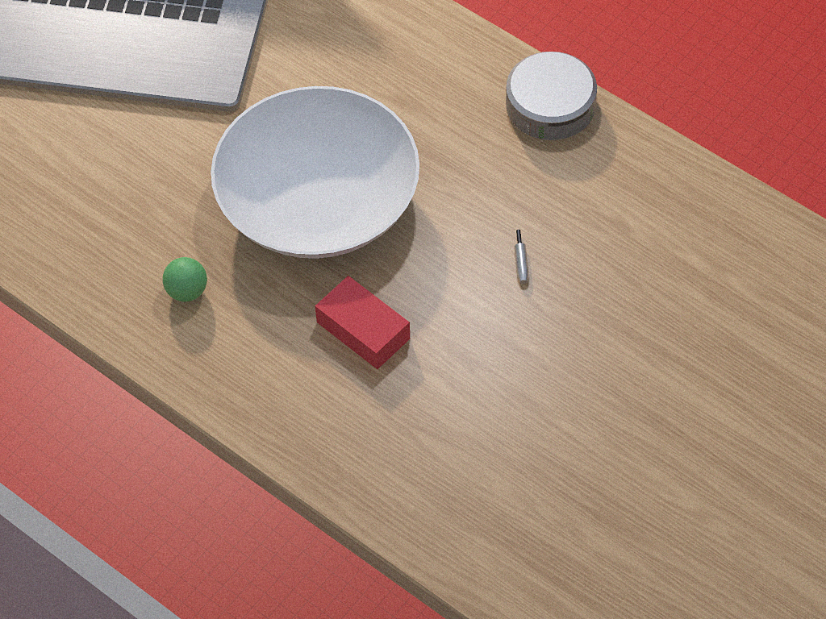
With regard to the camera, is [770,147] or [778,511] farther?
[770,147]

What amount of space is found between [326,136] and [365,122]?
0.041 metres

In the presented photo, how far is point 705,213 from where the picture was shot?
6.594 ft

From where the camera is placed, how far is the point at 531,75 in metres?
2.058

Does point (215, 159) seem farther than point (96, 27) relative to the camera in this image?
No

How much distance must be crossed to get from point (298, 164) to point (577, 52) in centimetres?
121.7

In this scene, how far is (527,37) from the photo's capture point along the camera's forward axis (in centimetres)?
320.5

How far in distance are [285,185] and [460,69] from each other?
214 mm

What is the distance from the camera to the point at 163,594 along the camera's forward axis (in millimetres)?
2736

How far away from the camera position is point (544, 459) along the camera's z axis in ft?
6.155

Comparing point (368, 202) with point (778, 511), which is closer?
point (778, 511)

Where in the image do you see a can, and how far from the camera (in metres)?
(551, 95), 2.044 metres

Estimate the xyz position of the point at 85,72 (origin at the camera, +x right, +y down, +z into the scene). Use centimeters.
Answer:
(-31.4, -22.8, 210.3)

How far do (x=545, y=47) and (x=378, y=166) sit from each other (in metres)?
1.210

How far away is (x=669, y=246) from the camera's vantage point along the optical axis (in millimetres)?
1991

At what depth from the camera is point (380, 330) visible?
6.291 ft

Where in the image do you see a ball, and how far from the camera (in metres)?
[185,279], 1.941 metres

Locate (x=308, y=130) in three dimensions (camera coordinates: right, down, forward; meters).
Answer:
(-0.098, -0.168, 2.050)

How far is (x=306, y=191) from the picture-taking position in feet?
6.660
